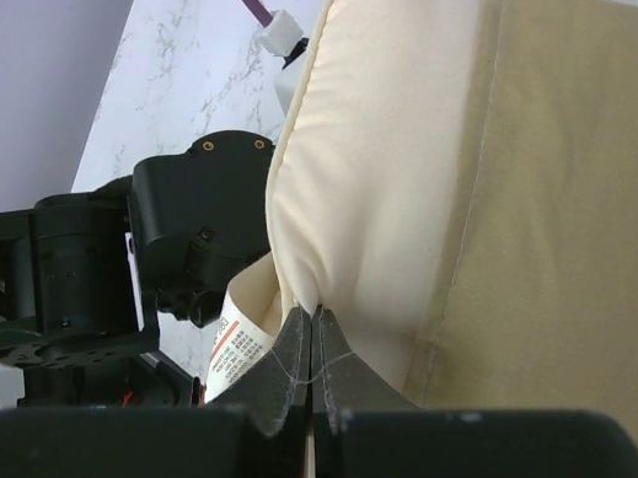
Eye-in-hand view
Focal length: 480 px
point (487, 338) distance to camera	17.4 cm
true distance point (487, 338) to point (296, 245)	7.9 cm
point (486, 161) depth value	17.9 cm
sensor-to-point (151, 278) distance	20.6 cm
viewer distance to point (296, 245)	15.5 cm
